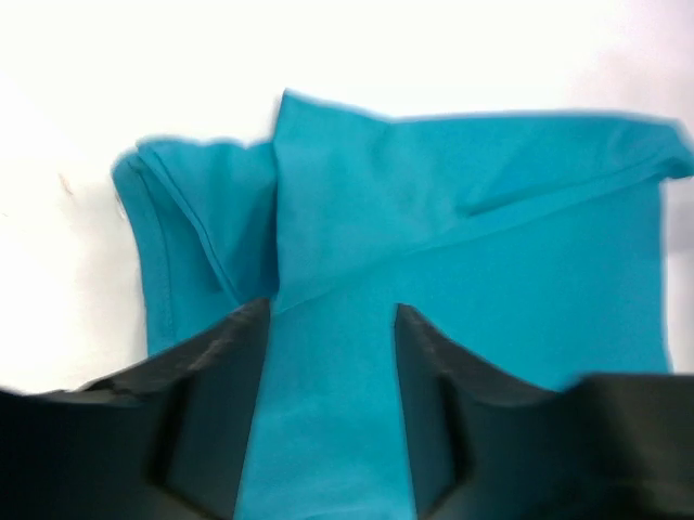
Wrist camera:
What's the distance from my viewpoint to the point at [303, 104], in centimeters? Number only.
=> 26.0
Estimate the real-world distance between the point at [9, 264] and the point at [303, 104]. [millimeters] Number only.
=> 175
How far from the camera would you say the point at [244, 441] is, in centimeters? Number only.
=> 11.7
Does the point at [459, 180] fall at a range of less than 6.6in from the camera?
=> no
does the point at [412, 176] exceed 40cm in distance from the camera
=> no
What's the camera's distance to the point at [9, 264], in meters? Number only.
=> 0.195
